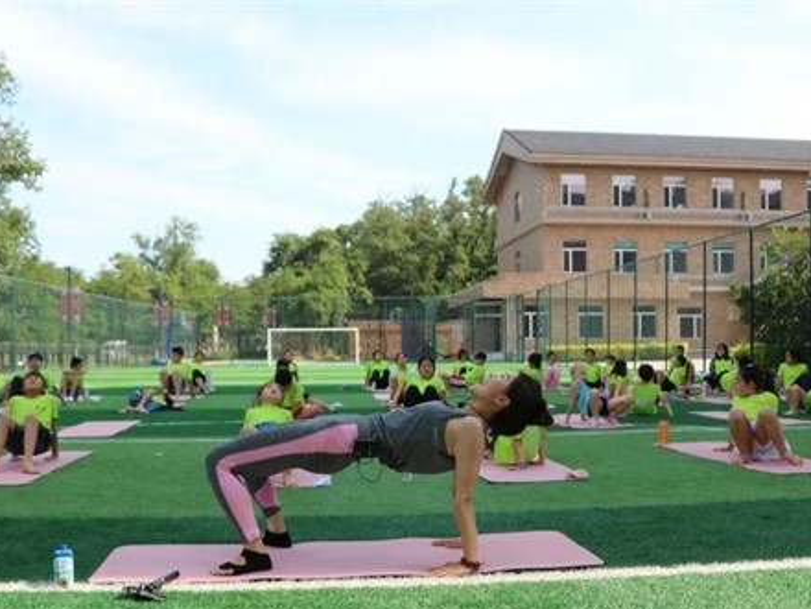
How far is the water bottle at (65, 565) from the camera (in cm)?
417.6
